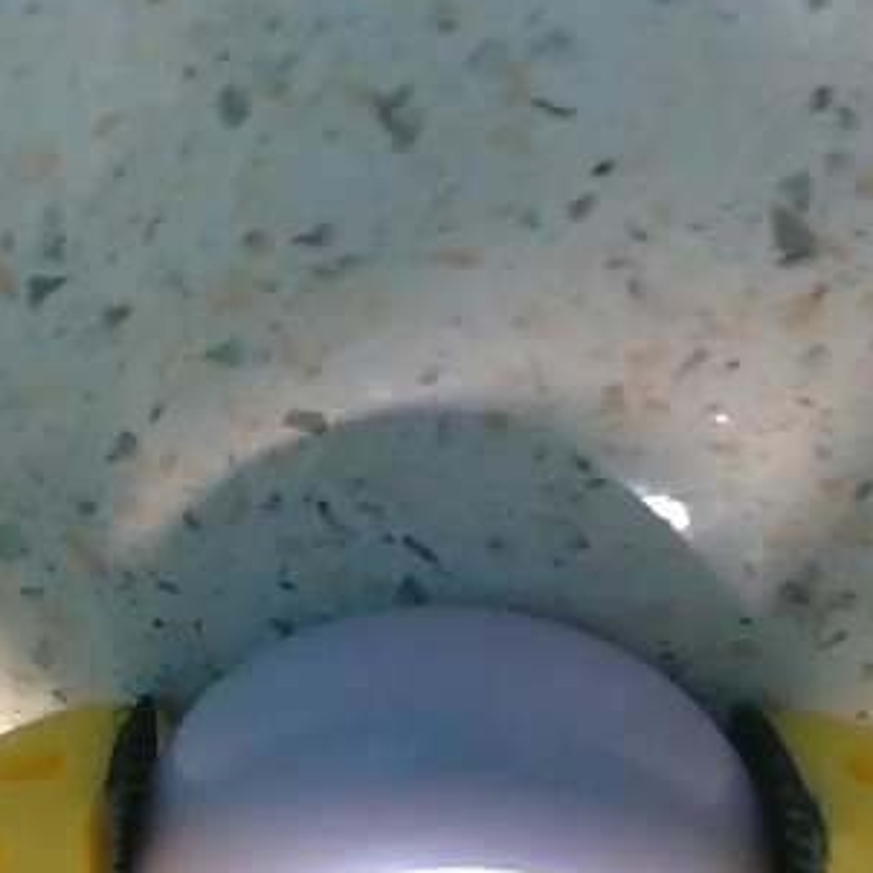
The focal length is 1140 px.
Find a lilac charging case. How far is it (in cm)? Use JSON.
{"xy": [433, 819], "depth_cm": 7.2}
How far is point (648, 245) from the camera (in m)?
0.071
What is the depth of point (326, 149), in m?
0.070
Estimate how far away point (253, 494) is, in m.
0.083
